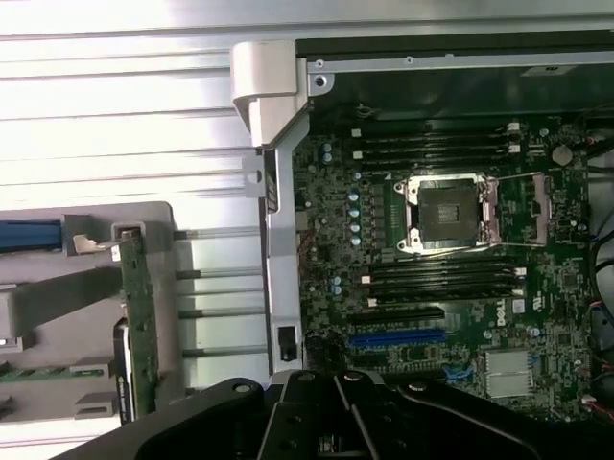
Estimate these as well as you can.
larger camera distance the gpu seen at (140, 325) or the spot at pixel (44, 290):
the gpu seen at (140, 325)
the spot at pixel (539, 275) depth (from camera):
37 cm
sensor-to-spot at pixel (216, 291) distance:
38 cm
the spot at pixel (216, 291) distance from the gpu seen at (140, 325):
8 cm
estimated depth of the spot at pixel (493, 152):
36 cm
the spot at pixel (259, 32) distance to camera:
37 cm
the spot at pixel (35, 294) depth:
25 cm
